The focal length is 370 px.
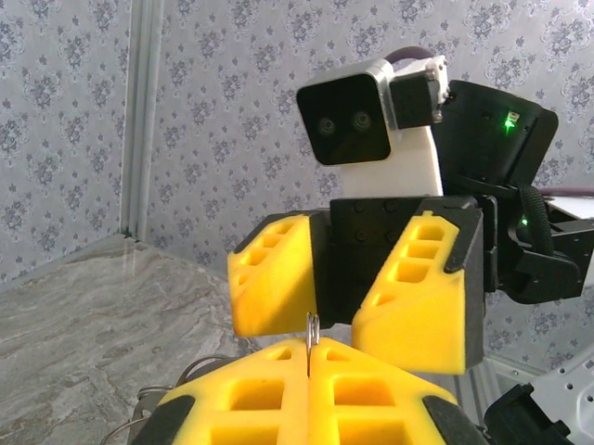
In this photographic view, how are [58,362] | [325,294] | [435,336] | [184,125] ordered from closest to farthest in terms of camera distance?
[435,336], [325,294], [58,362], [184,125]

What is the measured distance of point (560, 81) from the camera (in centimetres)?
56.0

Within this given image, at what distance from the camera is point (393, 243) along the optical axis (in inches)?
6.91

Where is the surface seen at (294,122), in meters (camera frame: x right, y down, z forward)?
(-0.013, -0.191, 0.693)

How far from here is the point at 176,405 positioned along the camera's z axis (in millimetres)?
61

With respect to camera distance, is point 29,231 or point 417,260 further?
point 29,231

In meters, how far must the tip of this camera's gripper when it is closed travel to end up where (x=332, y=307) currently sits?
0.103

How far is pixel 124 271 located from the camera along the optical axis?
680 mm

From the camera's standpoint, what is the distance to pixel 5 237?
580 mm

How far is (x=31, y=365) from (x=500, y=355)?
0.773 m

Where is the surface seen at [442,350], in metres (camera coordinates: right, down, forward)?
(0.042, 0.038, 0.108)

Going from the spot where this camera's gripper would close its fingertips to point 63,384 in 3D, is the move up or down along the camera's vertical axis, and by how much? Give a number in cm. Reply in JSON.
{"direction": "down", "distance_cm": 16.3}

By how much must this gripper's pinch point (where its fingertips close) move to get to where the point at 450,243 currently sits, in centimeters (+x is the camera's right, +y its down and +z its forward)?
(4.9, -2.8, 3.0)

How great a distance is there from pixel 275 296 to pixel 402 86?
102 millimetres

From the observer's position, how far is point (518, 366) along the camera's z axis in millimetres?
682

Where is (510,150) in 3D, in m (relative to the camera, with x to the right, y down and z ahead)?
(0.122, -0.042, 0.210)

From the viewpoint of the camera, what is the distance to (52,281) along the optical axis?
0.606 metres

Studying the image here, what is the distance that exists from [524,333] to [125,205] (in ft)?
2.855

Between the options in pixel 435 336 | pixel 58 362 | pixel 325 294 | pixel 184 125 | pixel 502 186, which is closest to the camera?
pixel 435 336

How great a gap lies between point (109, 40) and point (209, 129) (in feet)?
0.762

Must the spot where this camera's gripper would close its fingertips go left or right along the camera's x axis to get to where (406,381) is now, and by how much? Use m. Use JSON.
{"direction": "right", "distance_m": 0.018}

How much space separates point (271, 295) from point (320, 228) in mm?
50

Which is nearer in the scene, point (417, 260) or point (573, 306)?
point (417, 260)

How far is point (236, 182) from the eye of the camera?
765 millimetres

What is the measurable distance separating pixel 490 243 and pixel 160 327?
0.532 meters

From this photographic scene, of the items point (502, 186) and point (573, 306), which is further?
point (573, 306)

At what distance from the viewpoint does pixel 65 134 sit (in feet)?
2.065
